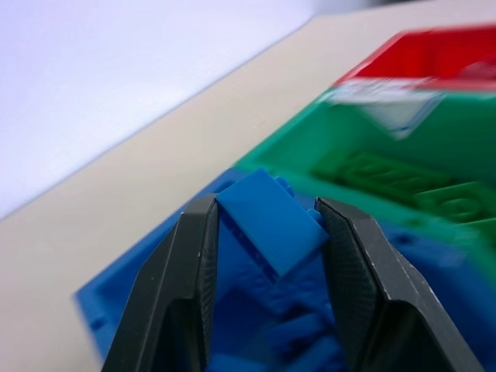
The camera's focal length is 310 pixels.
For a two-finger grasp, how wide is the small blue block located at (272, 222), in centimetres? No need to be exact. I'd estimate 2 cm.
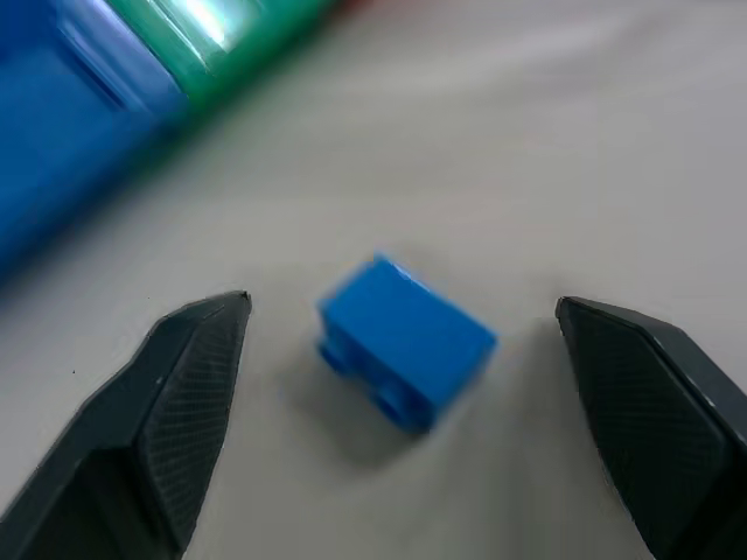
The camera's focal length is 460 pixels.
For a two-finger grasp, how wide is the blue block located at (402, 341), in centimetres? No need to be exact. I'd estimate 3 cm.
